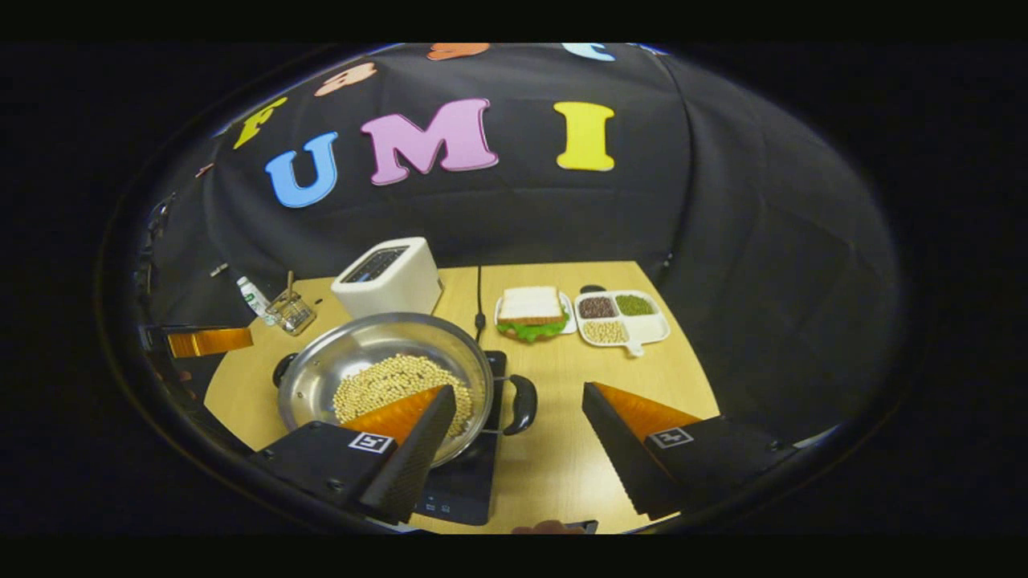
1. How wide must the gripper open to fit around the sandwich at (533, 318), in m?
0.106
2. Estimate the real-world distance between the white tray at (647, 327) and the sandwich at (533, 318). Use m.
0.188
